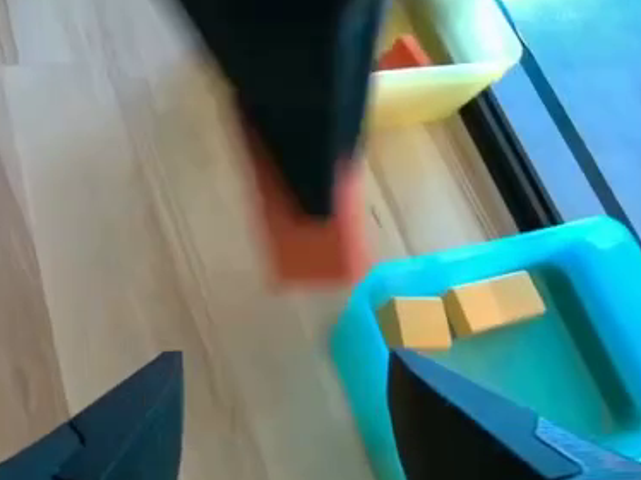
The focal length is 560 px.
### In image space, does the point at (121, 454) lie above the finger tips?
No.

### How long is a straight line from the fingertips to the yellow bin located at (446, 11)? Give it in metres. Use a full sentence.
The gap between the jaw tips and the yellow bin located at (446, 11) is about 0.402 metres.

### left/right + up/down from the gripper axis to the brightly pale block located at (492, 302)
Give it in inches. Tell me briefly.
Move 5.7 inches right and 3.1 inches down.

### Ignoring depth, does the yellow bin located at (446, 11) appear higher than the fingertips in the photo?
Yes.

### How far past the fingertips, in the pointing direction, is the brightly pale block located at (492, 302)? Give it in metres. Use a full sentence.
Counting only the direction the gripper points, the brightly pale block located at (492, 302) is ahead of the jaw tips by 0.221 metres.

